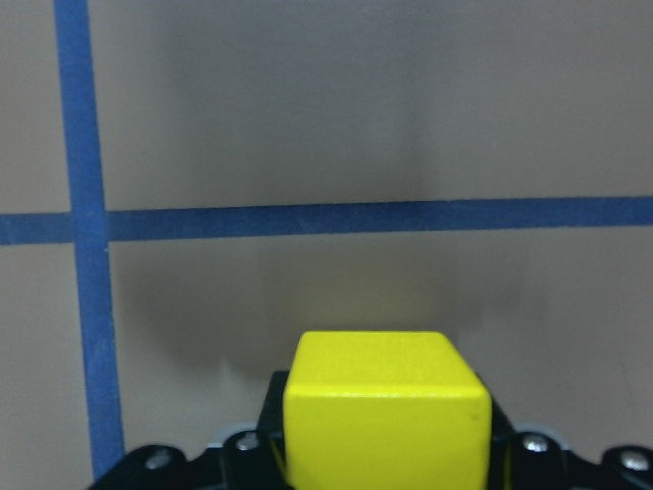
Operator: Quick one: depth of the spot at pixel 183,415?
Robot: ~16.0 centimetres
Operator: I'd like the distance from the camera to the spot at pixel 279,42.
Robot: ~15.0 centimetres
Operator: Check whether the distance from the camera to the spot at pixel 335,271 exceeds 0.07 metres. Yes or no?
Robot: yes
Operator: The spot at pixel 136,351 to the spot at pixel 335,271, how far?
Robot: ~7.1 centimetres
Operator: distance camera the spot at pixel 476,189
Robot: ~15.8 centimetres
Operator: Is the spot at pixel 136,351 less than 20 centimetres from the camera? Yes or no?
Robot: yes
